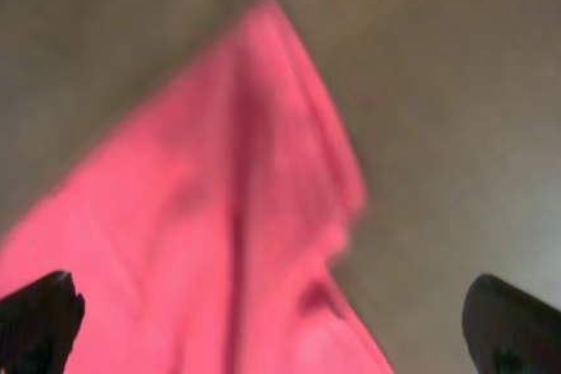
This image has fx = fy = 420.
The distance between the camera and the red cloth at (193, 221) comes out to 221 mm.
